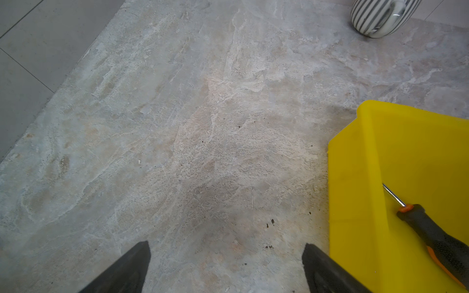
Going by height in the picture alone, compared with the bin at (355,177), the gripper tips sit lower.
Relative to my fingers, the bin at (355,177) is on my right.
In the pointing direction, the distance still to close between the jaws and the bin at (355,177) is 0.074 meters.
